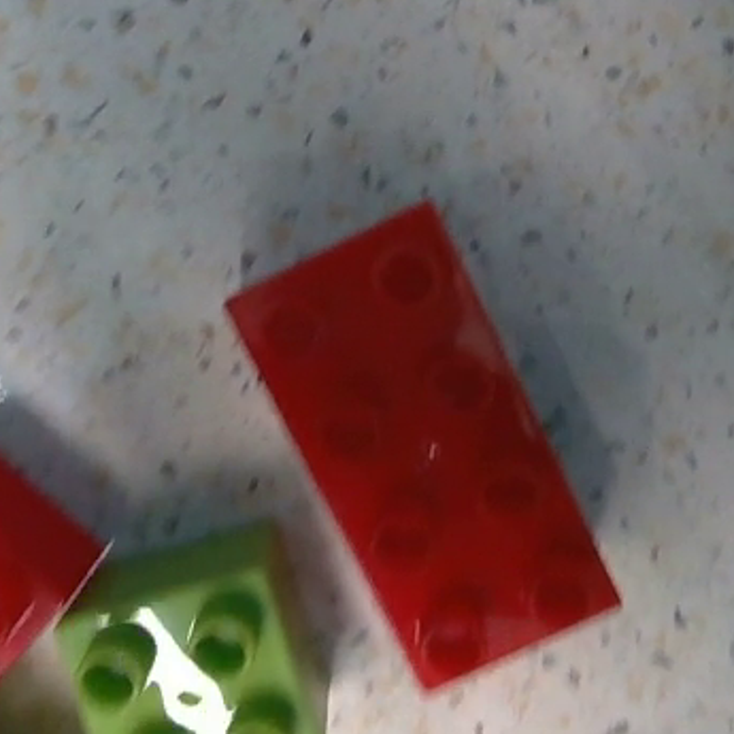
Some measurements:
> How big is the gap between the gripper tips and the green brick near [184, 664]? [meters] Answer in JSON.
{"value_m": 0.038}
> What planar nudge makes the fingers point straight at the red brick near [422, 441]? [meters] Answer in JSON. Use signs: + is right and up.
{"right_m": 0.009, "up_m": 0.004}
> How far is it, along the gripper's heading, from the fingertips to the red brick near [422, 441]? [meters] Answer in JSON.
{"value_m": 0.024}
